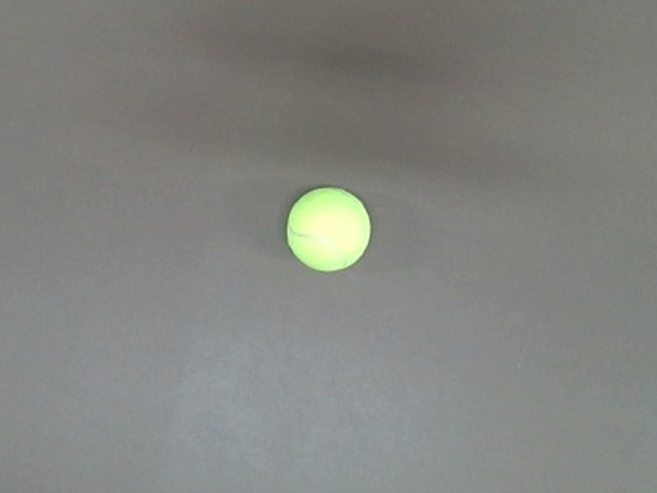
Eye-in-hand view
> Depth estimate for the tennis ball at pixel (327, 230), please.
506 mm
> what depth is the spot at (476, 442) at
557 mm
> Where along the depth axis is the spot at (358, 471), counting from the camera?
549 mm
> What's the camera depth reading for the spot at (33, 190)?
551 mm
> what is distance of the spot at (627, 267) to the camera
576 mm
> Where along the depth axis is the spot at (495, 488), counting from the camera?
554 mm
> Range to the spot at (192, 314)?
551 mm
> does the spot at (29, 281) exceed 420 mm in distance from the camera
yes
